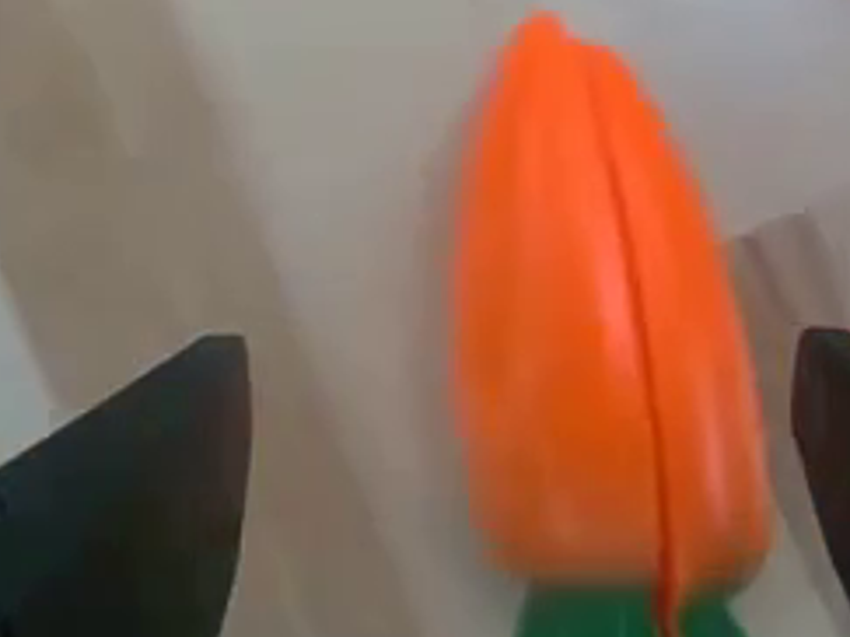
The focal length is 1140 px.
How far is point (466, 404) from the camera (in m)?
0.140
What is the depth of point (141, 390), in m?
0.091
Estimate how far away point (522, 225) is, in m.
0.137
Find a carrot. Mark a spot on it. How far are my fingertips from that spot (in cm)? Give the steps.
Where the fingertips would meet: at (526, 373), depth ≈ 10.9 cm
Carrot: at (617, 400), depth ≈ 12.9 cm
Ahead = object depth - fingertip depth = 12.9 - 10.9 = 2.0 cm
Right of the fingertips ≈ 1.2 cm
Down from the fingertips ≈ 0.7 cm
Straight-line distance = sqrt(ahead^2 + right^2 + down^2) = sqrt(2.0^2 + 1.2^2 + 0.7^2) = 2.4 cm
